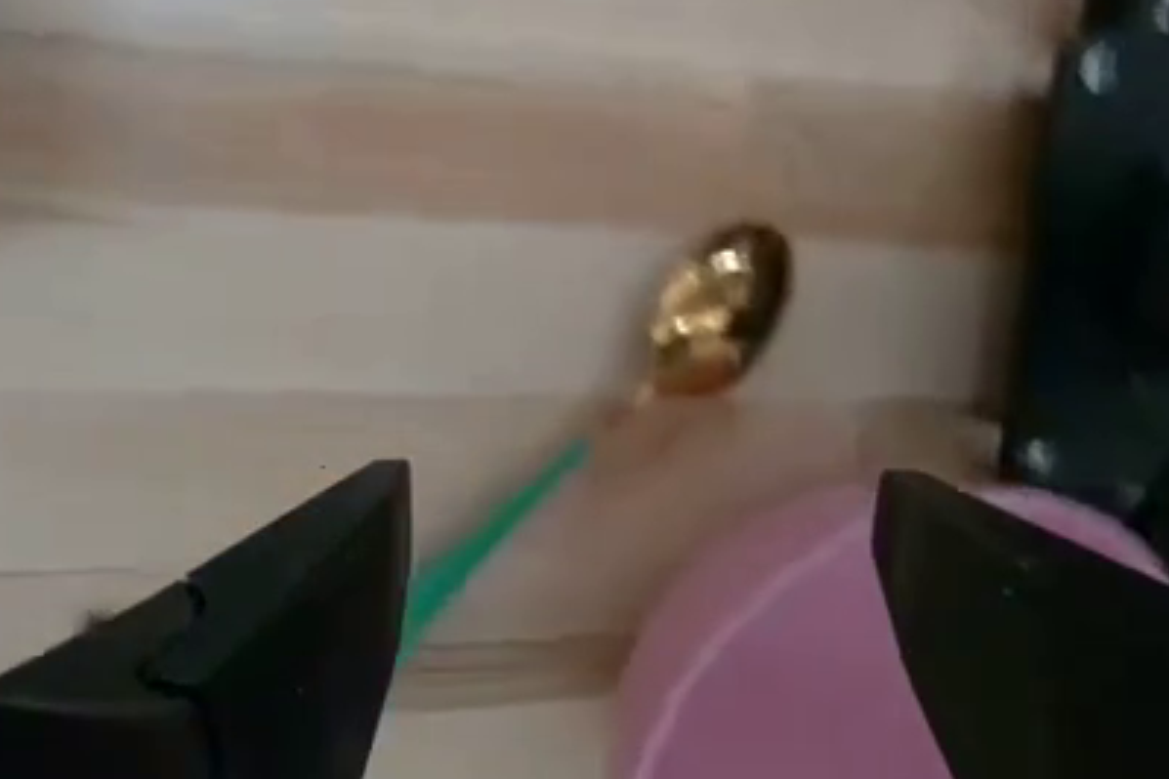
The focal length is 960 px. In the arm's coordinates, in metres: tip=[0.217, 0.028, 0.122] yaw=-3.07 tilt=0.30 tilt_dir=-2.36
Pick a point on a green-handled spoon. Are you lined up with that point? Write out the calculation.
Green-handled spoon: pixel (716, 306)
Going straight down, the gripper lands at: (477, 325)
Offset right in the picture ≈ 0.064 m
Offset up in the picture ≈ 0.004 m
Picture right, in the arm's axes = (cos(yaw), sin(yaw)) = (cos(-3.07), sin(-3.07)) = (-0.997, -0.072)
Picture up, in the arm's axes = (-sin(yaw), cos(yaw)) = (0.072, -0.997)
Move = offset right · picture right + offset up · picture up = 0.064 · (-0.997, -0.072) + 0.004 · (0.072, -0.997) = (-0.064, -0.009) m
New position = tip + move = (0.217, 0.028) + (-0.064, -0.009) = (0.153, 0.019) m
Distance to move = √((-0.064)² + (-0.009)²) = 0.065 m
Lined up (within 0.02 m)? 0.065 ≥ 0.02, so no
